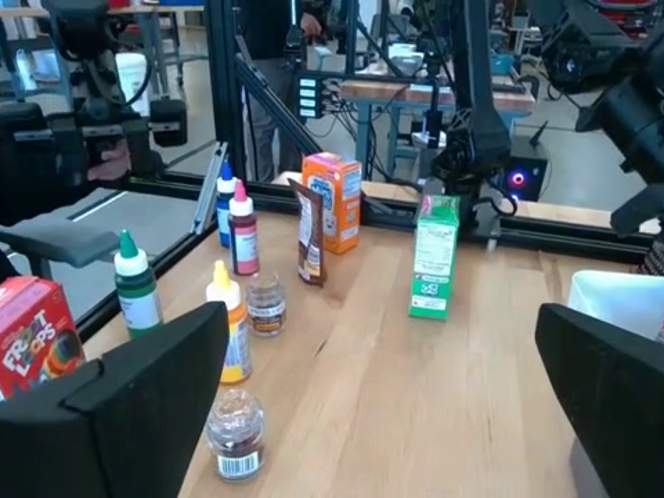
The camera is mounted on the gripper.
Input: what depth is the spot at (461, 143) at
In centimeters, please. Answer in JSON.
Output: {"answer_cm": 61}
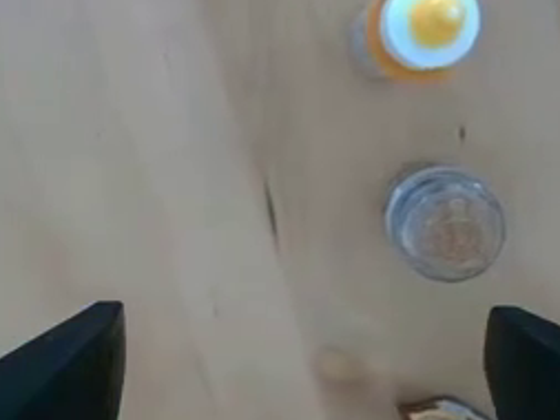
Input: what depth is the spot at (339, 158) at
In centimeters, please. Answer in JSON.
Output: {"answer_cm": 31}
